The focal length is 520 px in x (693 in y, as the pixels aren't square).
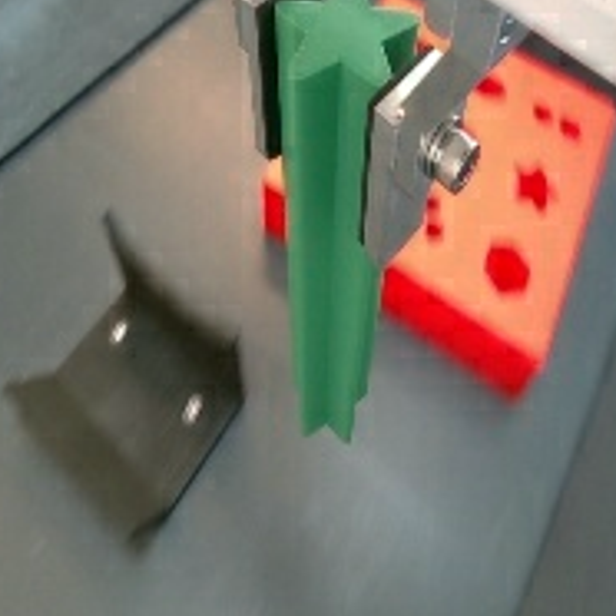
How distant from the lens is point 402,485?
361 mm

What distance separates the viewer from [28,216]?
1.441 feet

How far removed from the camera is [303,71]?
11.4 centimetres

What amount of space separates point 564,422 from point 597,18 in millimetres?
367

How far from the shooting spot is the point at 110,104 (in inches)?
19.56

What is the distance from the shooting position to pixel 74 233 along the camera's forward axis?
17.10 inches

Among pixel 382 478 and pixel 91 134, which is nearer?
pixel 382 478

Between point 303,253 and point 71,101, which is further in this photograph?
point 71,101

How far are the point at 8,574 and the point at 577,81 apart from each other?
23.06 inches

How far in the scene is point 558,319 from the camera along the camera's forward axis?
0.419 m

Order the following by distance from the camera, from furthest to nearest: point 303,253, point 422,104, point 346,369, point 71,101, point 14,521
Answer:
1. point 71,101
2. point 14,521
3. point 346,369
4. point 303,253
5. point 422,104

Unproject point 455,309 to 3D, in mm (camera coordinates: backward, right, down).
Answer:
(-367, 105, 1)

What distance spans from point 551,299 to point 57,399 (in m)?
0.351

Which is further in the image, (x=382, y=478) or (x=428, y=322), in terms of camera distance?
(x=428, y=322)

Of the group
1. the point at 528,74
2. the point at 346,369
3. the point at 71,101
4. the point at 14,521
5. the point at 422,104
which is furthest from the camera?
the point at 71,101

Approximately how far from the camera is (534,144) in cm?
42.8

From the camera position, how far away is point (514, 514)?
0.356m

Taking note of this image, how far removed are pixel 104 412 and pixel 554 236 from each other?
34.6 cm

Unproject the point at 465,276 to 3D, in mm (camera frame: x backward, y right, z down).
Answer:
(-372, 114, -17)

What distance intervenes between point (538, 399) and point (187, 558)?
0.267 m

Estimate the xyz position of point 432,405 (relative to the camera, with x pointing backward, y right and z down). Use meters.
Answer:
(-0.386, 0.092, 0.054)

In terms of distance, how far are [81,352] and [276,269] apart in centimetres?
15.6

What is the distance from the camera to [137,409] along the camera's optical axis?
36.9 centimetres
